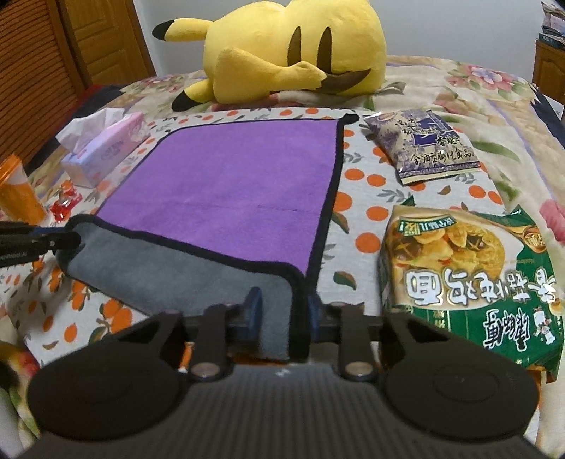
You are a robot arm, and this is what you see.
Query: In this picture, how far from the camera is the surface at (288, 17)? Give it in m.
Result: 0.373
Query: I'd like the distance from the camera to the surface at (329, 270). Give it in m.
Result: 0.189
Query: If I'm looking through this camera, how far away is the surface at (285, 80)? Give it in m.
Result: 0.388
Query: How far back from the lens is the surface at (495, 279)? Give it in m.
Result: 0.119
